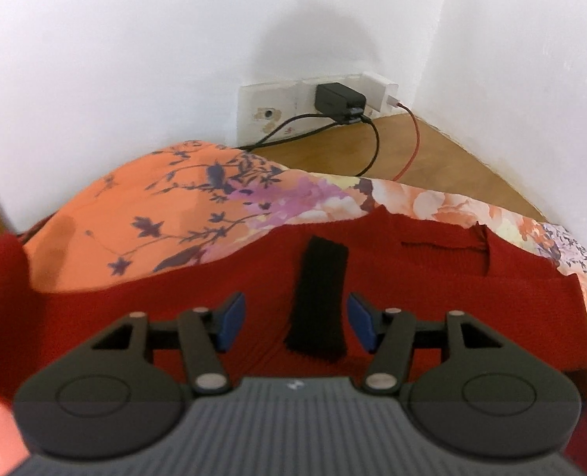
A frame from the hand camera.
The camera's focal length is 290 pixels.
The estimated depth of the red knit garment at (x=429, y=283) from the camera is 26.0 centimeters.
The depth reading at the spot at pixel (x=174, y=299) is 20.8 centimeters.
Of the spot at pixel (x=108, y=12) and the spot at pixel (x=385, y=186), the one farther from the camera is the spot at pixel (x=385, y=186).
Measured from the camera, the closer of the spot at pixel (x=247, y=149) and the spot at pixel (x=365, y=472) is the spot at pixel (x=365, y=472).
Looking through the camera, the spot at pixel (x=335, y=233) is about 28.3 centimeters away.
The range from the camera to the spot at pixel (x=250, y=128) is 36.5 centimeters.
